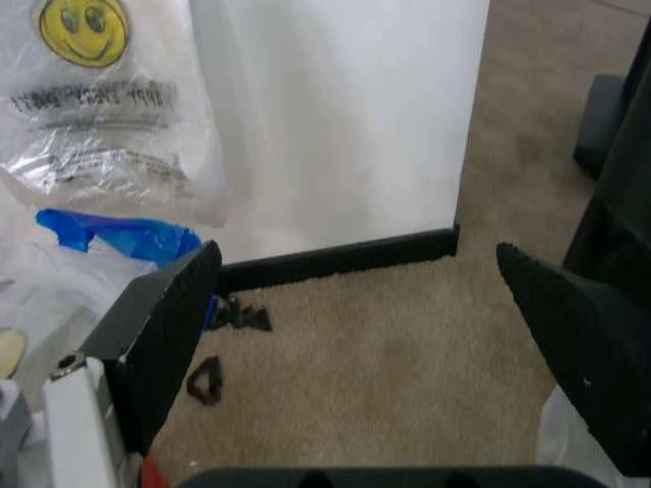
Between pixel [586, 172] and pixel [298, 102], the one lying at greater depth is pixel [586, 172].
Between pixel [357, 146] and pixel [175, 195], the one lying at greater depth is pixel [357, 146].
Between pixel [475, 264] and pixel [405, 159], the one lying at greater depth is pixel [475, 264].
Pixel [231, 253] has a depth from the camera of 23.5 inches.
Pixel [231, 253] and pixel [298, 102] are 9.4 inches apart.
